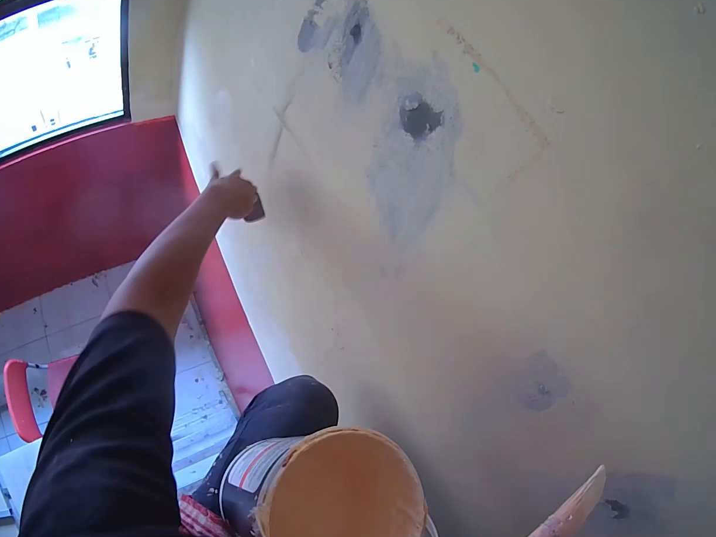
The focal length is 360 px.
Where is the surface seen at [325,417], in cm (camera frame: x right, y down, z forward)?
(-4.9, 22.9, 51.9)

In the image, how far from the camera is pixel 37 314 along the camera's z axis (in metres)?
1.747

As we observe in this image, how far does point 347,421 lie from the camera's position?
2.316 feet

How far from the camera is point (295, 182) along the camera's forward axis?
635 millimetres

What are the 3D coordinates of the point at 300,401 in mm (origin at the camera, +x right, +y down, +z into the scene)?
(-82, 189, 485)

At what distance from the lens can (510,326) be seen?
330 mm

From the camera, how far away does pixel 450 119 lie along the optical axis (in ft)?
1.074

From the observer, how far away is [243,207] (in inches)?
21.76

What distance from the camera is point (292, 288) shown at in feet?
2.538

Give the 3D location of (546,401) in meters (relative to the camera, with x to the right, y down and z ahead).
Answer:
(0.190, 0.126, 0.304)

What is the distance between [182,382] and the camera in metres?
2.130

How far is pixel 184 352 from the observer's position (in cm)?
222.6
